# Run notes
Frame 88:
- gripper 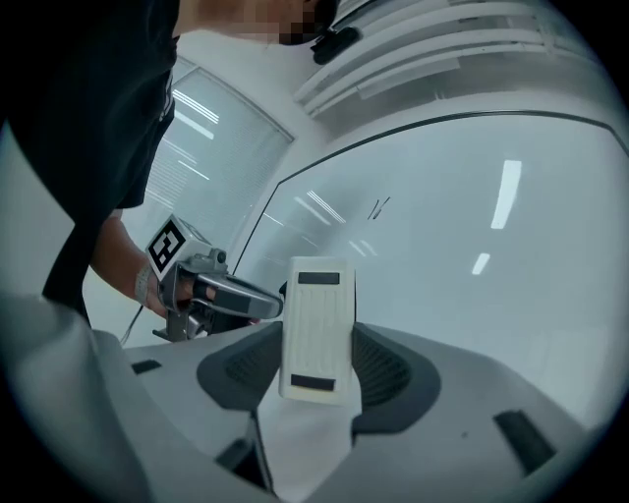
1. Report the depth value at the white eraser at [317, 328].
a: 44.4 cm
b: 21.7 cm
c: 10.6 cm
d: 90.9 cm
c
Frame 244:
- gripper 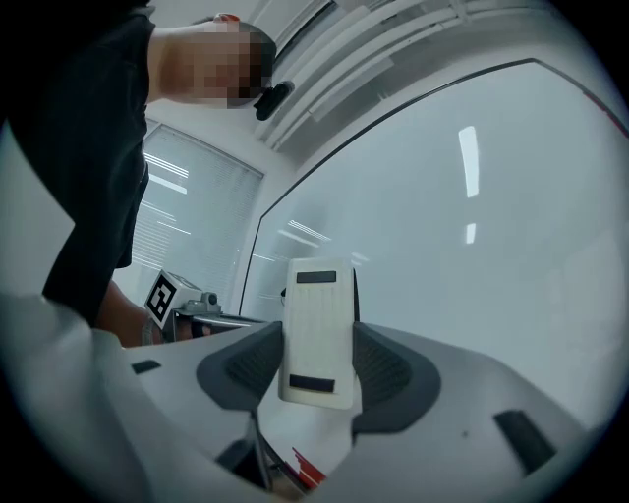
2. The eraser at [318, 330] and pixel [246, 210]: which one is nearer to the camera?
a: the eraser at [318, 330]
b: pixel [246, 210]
a
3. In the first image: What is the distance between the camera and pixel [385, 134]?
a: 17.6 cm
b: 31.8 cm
b
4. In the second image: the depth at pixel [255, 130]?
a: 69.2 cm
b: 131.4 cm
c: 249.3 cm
b
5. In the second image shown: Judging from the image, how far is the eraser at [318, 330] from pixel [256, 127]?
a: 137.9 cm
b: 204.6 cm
b
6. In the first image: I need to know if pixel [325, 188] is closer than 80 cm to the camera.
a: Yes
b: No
a
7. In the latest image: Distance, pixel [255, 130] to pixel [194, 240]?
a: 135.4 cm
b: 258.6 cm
a
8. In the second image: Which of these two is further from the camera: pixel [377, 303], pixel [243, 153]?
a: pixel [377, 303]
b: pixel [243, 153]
b
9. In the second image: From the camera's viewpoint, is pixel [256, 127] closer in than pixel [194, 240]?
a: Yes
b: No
b
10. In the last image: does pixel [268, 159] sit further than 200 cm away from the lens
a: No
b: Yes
a
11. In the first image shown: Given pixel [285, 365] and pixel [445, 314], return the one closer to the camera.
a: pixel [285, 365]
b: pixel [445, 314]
a
